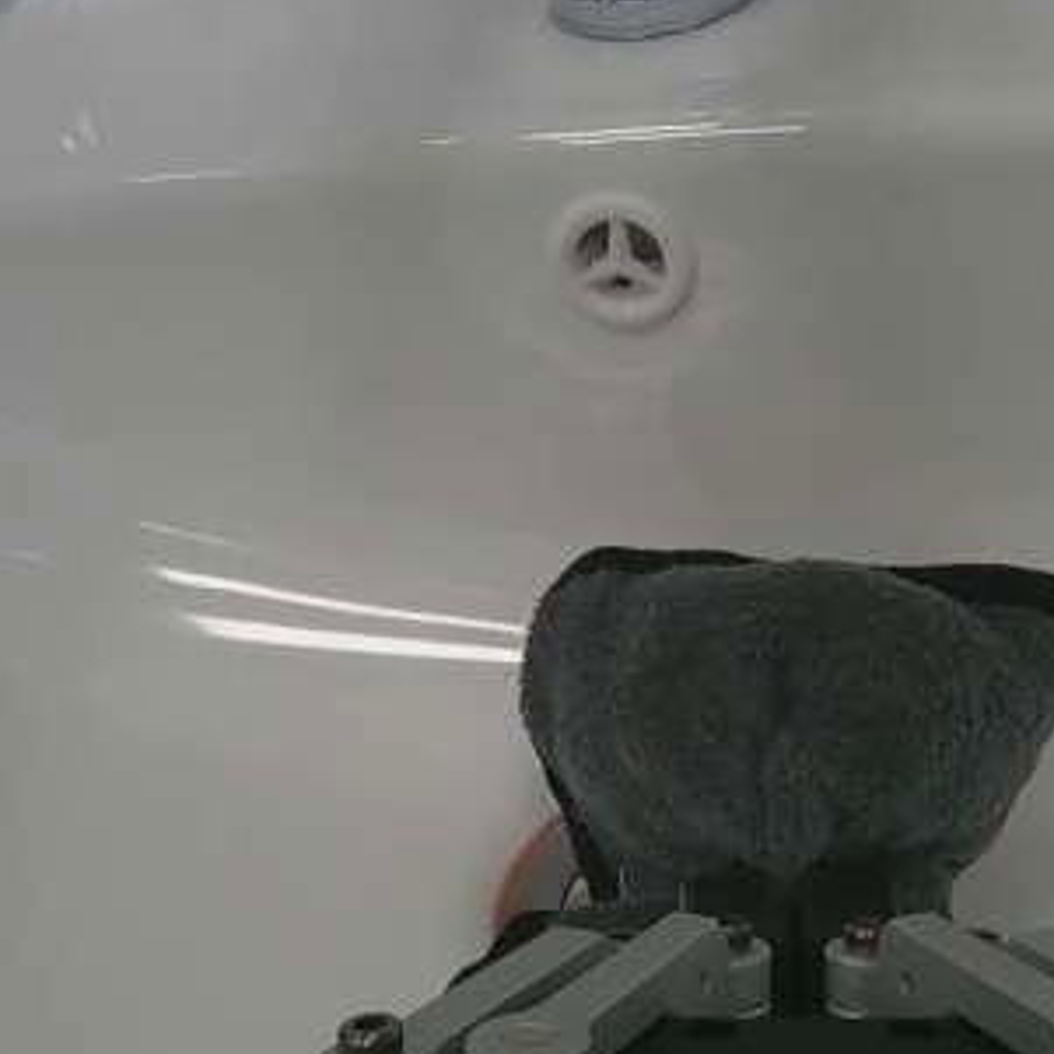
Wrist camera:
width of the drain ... 0.03 meters
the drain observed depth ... 0.27 meters
